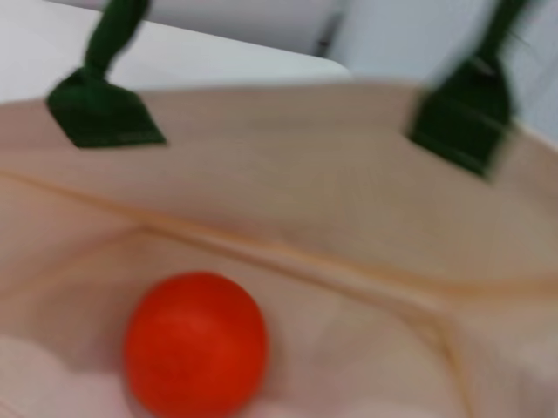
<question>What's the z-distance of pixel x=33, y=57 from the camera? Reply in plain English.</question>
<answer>The estimated depth of pixel x=33, y=57 from the camera is 54.2 centimetres.</answer>
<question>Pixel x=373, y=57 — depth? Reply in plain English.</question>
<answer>Pixel x=373, y=57 is at a depth of 69.5 centimetres.</answer>
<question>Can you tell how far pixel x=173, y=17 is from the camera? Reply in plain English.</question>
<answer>From where the picture was taken, pixel x=173, y=17 is about 70.1 centimetres away.</answer>
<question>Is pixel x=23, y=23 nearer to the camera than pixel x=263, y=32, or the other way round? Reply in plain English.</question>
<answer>Pixel x=263, y=32 and pixel x=23, y=23 differ in depth, and the closer of them is pixel x=23, y=23.</answer>
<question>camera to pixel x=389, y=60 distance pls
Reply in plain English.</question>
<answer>Relative to the camera, pixel x=389, y=60 sits at a depth of 66.1 centimetres.</answer>
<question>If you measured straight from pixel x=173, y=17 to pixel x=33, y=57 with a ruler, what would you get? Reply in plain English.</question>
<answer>The distance of pixel x=173, y=17 from pixel x=33, y=57 is about 21.6 centimetres.</answer>
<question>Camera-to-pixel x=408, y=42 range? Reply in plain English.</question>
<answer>The distance from the camera to pixel x=408, y=42 is 62.7 centimetres.</answer>
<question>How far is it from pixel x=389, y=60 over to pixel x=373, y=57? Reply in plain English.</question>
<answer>The direct distance between pixel x=389, y=60 and pixel x=373, y=57 works out to 3.9 centimetres.</answer>
